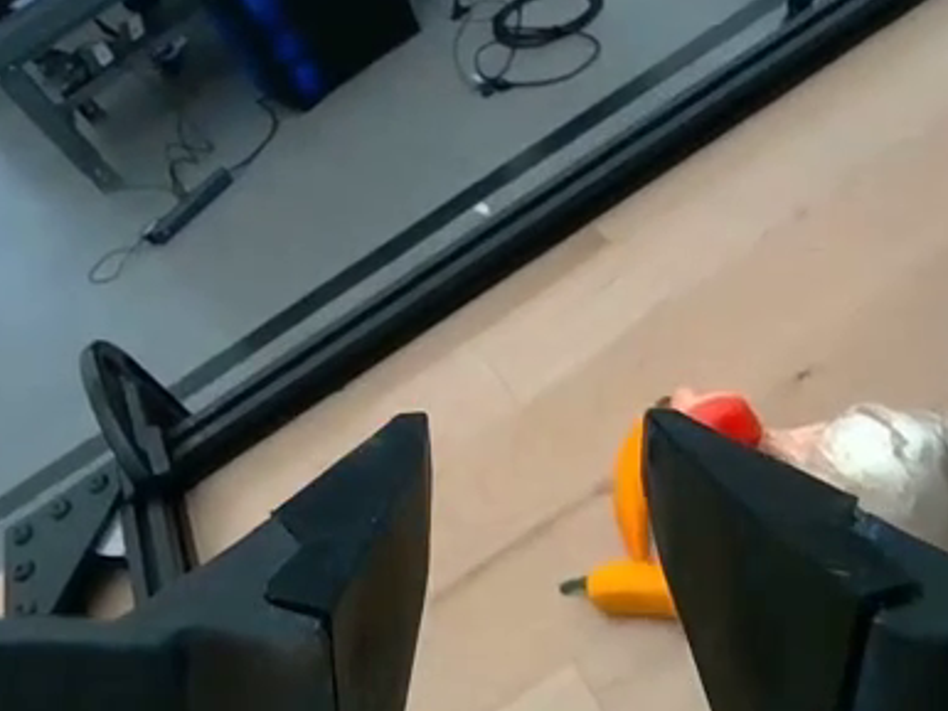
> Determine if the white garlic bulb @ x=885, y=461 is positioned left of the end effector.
No.
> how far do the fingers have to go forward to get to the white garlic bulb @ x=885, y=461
~8.6 cm.
